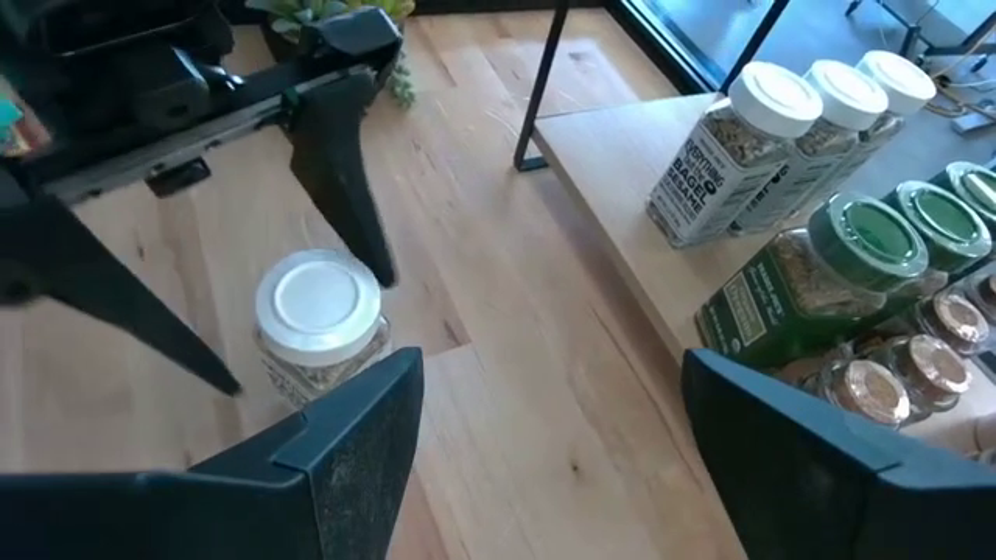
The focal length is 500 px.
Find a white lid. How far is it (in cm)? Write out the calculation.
Pixel: (319, 288)
Opposite edges: (256, 308), (380, 308)
Apparent size = 380 - 256 = 124 px
Physical size ≈ 4.4 cm
Depth = focal length · physical size / apparent size = 500 · 4.4 / 124 = 17.7 cm
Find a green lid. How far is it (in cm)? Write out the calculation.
Pixel: (869, 246)
Opposite edges: (826, 202), (904, 280)
Apparent size = √((904 - 826)² + (280 - 202)²) = 110 px
Physical size ≈ 4.2 cm
Depth = focal length · physical size / apparent size = 500 · 4.2 / 110 = 19.1 cm
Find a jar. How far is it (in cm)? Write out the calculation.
Pixel: (732, 156)
Opposite edges: (696, 126), (763, 184)
Apparent size = √((763 - 696)² + (184 - 126)²) = 89 px
Physical size ≈ 5.0 cm
Depth = focal length · physical size / apparent size = 500 · 5.0 / 89 = 28.1 cm
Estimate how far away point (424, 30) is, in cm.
47.7
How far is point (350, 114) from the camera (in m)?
0.19
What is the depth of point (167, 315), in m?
0.15
